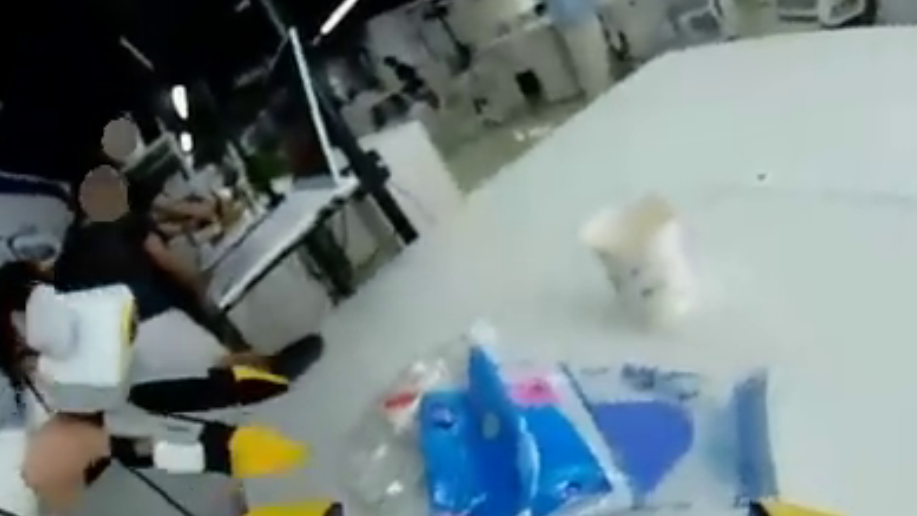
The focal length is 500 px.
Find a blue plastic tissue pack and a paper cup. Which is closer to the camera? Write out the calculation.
Blue plastic tissue pack: pixel (630, 451), depth ≈ 27.5 cm
Paper cup: pixel (635, 239), depth ≈ 34.7 cm
Compare the depths: 27.5 < 34.7
Answer: blue plastic tissue pack
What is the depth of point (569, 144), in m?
0.835
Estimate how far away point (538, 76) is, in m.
4.379
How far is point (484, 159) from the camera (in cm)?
405.3
